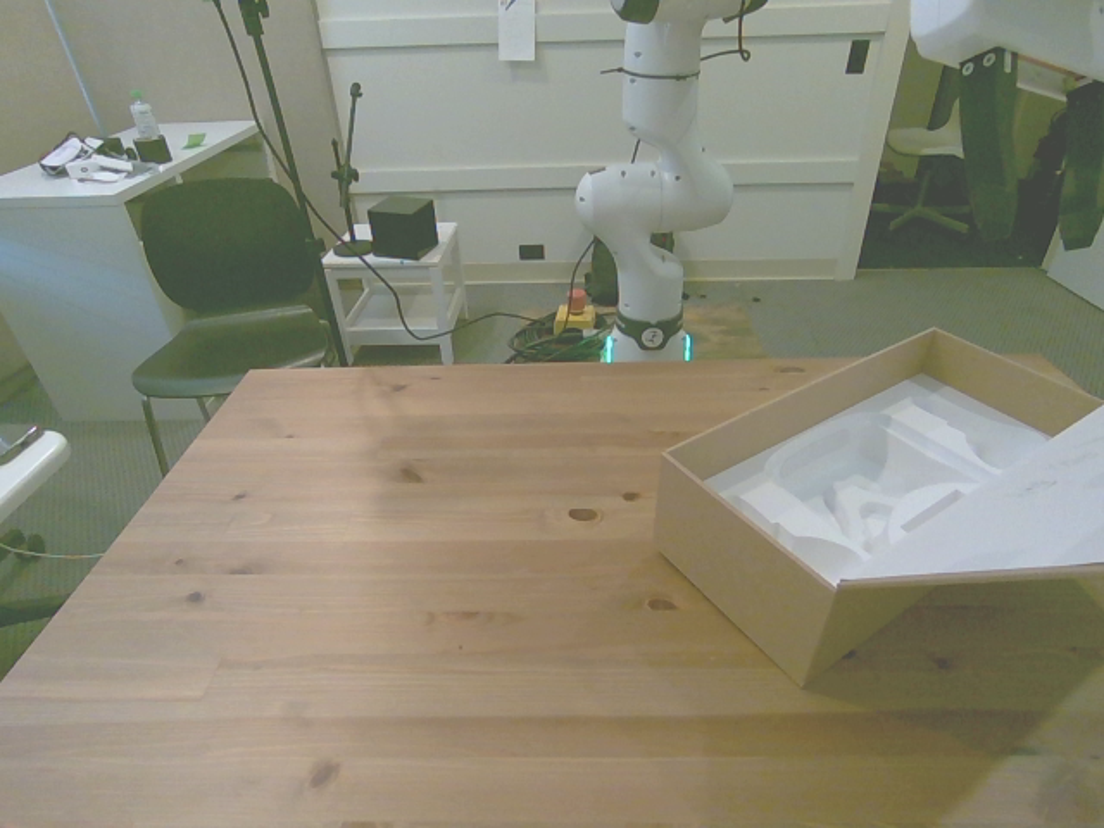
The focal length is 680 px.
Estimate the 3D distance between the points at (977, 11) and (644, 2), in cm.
53.3
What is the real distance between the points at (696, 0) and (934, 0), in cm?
51.1
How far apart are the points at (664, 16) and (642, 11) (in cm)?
3.6
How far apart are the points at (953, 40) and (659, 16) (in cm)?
54.6
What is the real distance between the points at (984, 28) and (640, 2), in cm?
53.6
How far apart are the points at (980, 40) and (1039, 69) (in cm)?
8.4
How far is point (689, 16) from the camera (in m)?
0.837
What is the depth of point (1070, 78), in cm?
43.1
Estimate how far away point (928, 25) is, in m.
0.378
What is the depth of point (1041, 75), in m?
0.426
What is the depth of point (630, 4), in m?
0.807
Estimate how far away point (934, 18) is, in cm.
37.5
